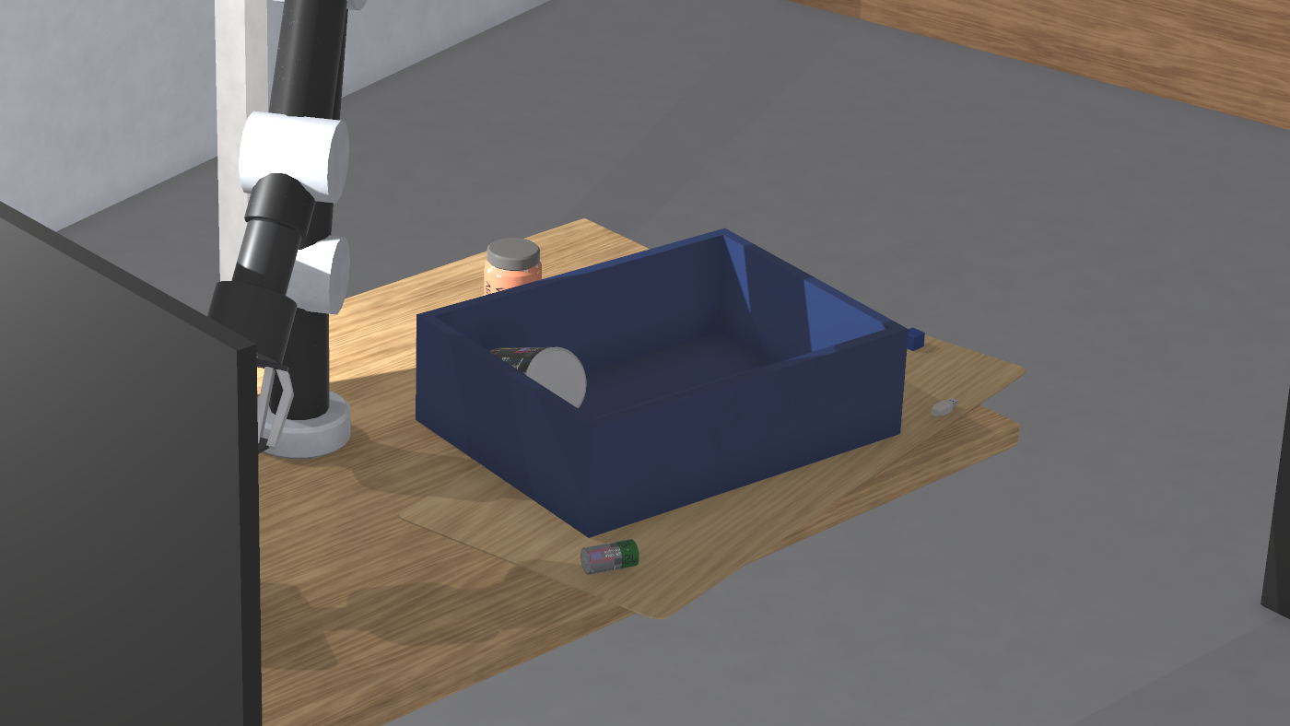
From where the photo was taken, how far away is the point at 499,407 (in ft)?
11.126

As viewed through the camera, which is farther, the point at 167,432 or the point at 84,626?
the point at 84,626

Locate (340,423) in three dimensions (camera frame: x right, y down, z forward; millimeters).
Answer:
(-306, 61, 3452)

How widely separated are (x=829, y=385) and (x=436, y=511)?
0.419m

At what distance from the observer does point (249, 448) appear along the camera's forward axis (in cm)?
281.0

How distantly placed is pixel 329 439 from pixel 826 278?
272.6 cm

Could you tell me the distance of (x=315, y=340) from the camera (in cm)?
341.5

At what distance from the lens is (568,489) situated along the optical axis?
3.327m

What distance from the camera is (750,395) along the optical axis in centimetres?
338.2

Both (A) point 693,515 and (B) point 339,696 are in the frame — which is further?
(A) point 693,515

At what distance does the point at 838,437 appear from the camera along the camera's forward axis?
11.433 feet

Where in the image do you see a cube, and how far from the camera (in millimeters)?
(915, 339), 3712 millimeters

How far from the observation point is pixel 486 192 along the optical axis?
6.378 meters

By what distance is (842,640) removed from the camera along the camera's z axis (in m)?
4.960

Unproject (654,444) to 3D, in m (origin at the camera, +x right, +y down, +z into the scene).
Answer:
(0.009, 0.079, 3.326)

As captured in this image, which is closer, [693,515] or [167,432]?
[167,432]

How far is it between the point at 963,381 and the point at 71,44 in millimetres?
2802

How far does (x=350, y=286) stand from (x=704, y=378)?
242.6cm

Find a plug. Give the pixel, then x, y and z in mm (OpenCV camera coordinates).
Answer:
(944, 407), at (312, 47, 3575)
